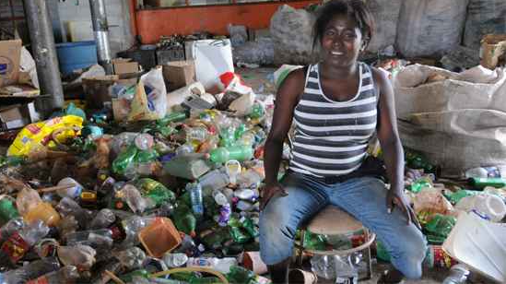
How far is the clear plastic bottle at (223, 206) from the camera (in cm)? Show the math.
Opposite edges: (220, 191), (222, 226)
True size ≈ 20.1 cm
Size in pixels = √((222 − 220)² + (226 − 191)²) = 35 px
Focal length ≈ 440 px
Depth = focal length × true size ÷ size in pixels = 440 × 20.1 ÷ 35 = 252.7 cm
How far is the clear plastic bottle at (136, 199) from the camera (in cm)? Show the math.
Opposite edges: (123, 185), (143, 212)
True size ≈ 19.5 cm
Size in pixels = √((143 − 123)² + (212 − 185)²) = 34 px
Depth = focal length × true size ÷ size in pixels = 440 × 19.5 ÷ 34 = 252.4 cm
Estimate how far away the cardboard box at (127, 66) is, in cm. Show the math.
Opposite edges: (113, 67), (139, 64)
True size ≈ 36.0 cm
Size in pixels = √((139 − 113)² + (67 − 64)²) = 26 px
Depth = focal length × true size ÷ size in pixels = 440 × 36.0 ÷ 26 = 609.2 cm
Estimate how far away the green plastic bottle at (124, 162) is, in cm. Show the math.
Opposite edges: (135, 146), (113, 172)
True size ≈ 23.4 cm
Size in pixels = √((135 − 113)² + (172 − 146)²) = 34 px
Depth = focal length × true size ÷ size in pixels = 440 × 23.4 ÷ 34 = 302.8 cm
